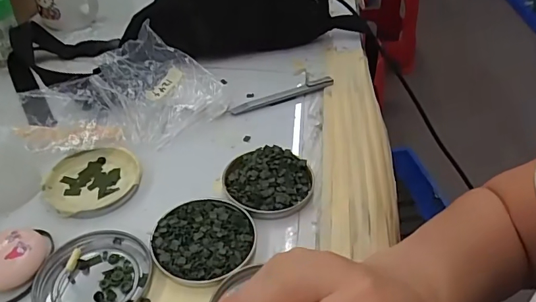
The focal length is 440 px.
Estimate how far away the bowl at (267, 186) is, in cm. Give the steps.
Endpoints: (221, 181), (313, 181)
Actual size ≈ 8.1 cm
Size in the image = 313 − 221 = 92 px
Depth = focal length × actual size ÷ size in the image = 440 × 8.1 ÷ 92 = 38.7 cm
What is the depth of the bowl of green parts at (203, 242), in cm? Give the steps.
Endpoints: (150, 242), (256, 242)
Actual size ≈ 8.2 cm
Size in the image = 256 − 150 = 106 px
Depth = focal length × actual size ÷ size in the image = 440 × 8.2 ÷ 106 = 34.0 cm
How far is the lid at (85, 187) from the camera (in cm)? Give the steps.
Endpoints: (42, 192), (141, 173)
Actual size ≈ 8.9 cm
Size in the image = √((141 − 42)² + (192 − 173)²) = 101 px
Depth = focal length × actual size ÷ size in the image = 440 × 8.9 ÷ 101 = 38.8 cm
